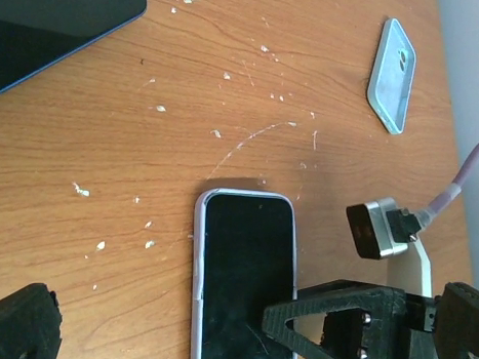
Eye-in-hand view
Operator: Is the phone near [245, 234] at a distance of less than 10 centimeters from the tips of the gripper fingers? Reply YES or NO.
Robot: NO
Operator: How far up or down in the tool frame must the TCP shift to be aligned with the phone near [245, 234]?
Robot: down: 8.5 centimeters
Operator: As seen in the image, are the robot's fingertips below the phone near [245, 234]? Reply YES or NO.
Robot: YES
